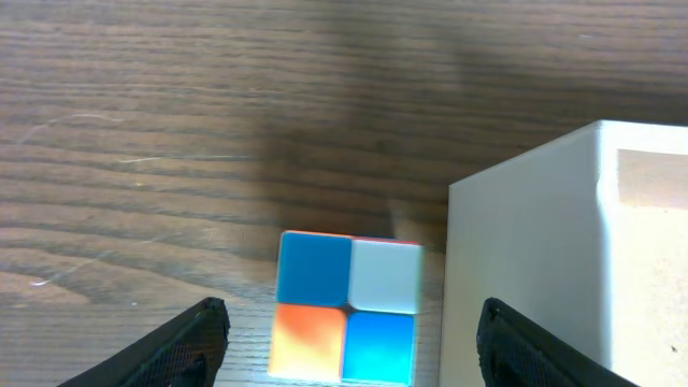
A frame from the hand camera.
Query: Which side of the colored cube at pixel column 309, row 329 are the jaws on in the picture, left or right?
Result: Right.
Query: Is the multicolour cube at pixel column 347, row 275 outside the sphere of radius 6 centimetres centered on the gripper fingertips? Reply YES or NO.
Result: NO.
